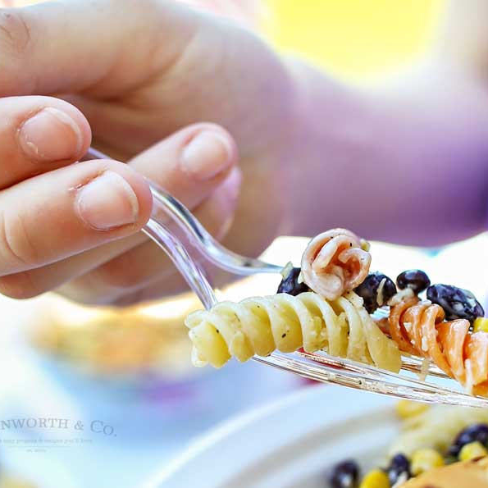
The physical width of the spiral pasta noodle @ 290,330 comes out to 1.0 cm.
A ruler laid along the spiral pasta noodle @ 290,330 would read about 3.8 cm.
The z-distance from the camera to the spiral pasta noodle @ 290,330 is 19.8 cm.
